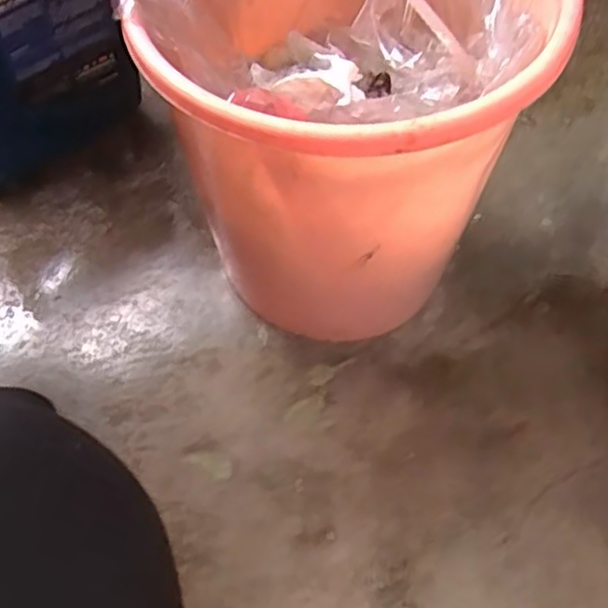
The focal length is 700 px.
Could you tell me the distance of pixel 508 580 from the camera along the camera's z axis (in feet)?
1.56

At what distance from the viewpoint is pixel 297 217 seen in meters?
0.40

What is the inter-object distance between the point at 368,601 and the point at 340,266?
0.706ft

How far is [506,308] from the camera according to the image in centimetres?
56.7

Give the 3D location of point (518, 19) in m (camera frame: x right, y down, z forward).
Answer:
(0.115, -0.152, 0.370)

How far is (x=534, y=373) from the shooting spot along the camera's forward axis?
541 mm

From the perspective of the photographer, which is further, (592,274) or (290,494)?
(592,274)

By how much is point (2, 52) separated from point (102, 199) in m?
0.15

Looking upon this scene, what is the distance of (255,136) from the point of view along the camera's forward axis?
322 millimetres

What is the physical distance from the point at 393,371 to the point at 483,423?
7.3cm

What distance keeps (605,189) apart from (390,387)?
10.79 inches

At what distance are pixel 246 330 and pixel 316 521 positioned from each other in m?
0.15

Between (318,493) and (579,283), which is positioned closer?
(318,493)

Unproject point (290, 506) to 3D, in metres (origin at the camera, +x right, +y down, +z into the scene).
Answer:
(-0.010, 0.140, 0.500)

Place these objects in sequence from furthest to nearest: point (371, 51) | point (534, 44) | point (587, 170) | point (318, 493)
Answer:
point (587, 170) > point (318, 493) > point (371, 51) > point (534, 44)

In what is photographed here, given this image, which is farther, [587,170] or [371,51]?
[587,170]

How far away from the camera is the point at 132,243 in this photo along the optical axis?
0.60m

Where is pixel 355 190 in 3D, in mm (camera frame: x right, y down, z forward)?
(27, -58, 359)

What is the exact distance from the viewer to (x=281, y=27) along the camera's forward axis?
1.633 ft

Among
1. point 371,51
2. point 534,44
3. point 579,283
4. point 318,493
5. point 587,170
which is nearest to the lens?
point 534,44

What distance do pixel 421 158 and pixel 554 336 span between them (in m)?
0.27

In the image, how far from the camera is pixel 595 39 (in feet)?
2.20

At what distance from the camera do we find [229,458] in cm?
51.4
